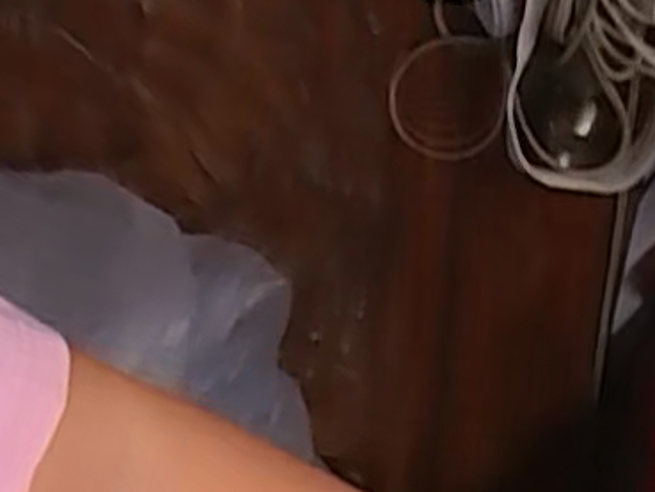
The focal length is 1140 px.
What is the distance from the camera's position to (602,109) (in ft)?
2.57

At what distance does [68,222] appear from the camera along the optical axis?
892 mm

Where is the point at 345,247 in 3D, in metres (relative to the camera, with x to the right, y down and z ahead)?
(0.016, 0.001, 0.983)

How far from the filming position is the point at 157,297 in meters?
0.86

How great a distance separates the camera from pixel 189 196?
97.9 centimetres

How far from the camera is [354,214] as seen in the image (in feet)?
3.13

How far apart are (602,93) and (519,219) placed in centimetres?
16.4

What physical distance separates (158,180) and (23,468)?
2.078 feet

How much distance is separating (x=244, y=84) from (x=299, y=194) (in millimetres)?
110

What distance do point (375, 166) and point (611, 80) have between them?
0.755 feet

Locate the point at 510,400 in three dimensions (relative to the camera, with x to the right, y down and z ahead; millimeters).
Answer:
(165, 138, 1031)

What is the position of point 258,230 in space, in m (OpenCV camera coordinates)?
(-0.057, -0.015, 0.993)

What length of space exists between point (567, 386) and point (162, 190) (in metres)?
0.39

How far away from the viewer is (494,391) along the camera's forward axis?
103.2 cm

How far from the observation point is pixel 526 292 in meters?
0.96

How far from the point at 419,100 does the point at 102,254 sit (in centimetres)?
26.3

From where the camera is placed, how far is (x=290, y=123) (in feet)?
2.98

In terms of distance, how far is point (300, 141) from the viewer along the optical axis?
3.005 ft
